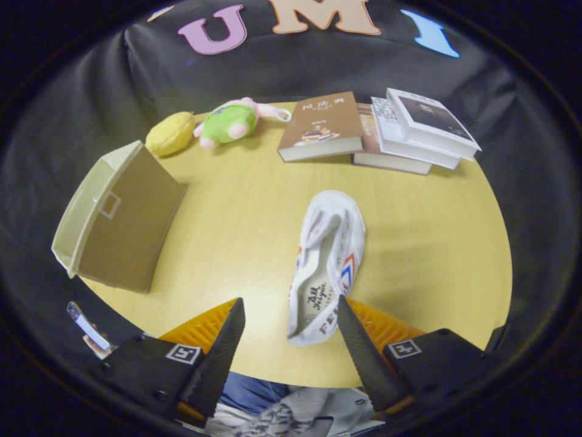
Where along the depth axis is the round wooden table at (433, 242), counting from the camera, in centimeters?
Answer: About 26.2 cm.
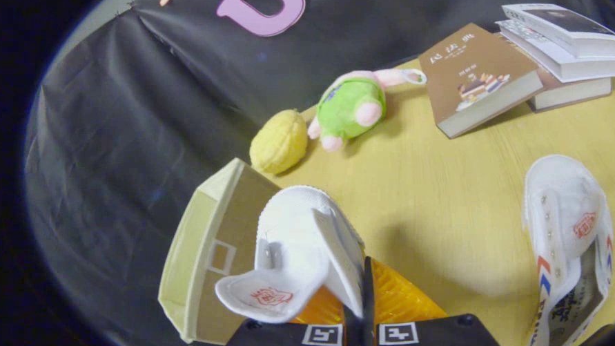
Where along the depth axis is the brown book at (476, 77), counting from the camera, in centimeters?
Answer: About 22.2 cm.
